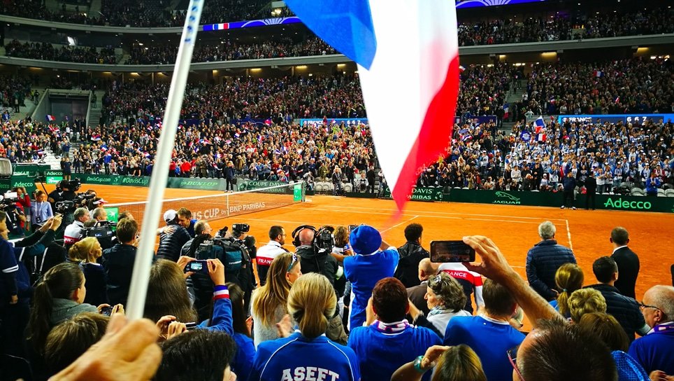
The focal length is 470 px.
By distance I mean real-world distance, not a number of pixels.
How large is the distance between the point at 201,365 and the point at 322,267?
12.4ft

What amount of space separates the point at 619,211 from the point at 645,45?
19407mm

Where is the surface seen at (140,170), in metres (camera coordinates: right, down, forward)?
(-14.47, -1.47, 34.75)

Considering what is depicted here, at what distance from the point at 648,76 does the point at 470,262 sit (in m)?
35.5

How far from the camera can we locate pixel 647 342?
3342mm

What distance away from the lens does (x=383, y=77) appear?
9.77 ft

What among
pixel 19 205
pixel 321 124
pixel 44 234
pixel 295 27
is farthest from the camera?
pixel 295 27

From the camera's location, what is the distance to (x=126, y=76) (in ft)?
190

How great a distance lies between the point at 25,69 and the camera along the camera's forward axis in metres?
52.7

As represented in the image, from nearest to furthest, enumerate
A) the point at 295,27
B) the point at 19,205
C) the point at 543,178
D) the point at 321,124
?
1. the point at 19,205
2. the point at 543,178
3. the point at 321,124
4. the point at 295,27

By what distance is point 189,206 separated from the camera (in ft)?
54.2

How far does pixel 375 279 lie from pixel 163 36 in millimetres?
60222

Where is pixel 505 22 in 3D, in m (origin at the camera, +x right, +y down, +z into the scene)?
(14.88, -14.88, 41.69)

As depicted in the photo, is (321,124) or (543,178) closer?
(543,178)

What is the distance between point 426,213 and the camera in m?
20.8

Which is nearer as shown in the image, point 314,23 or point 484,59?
point 314,23

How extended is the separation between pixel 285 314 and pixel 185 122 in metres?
43.2

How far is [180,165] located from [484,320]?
3263 cm

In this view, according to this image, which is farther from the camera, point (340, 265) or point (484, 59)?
point (484, 59)

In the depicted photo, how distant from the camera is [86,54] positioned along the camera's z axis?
53594 mm

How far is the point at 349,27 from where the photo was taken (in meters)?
2.93

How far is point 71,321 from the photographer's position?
2.55 metres

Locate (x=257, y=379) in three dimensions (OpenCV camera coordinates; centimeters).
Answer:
(-47, 111, 277)
